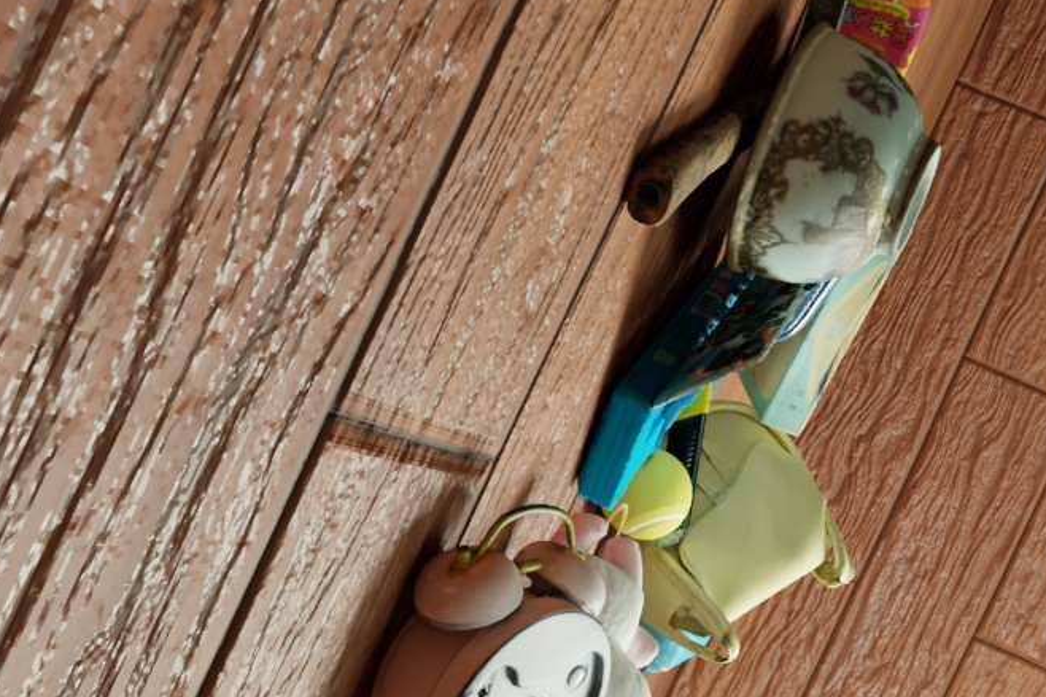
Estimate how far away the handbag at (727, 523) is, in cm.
114.6
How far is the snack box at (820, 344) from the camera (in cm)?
120.7
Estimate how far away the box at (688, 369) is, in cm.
98.2
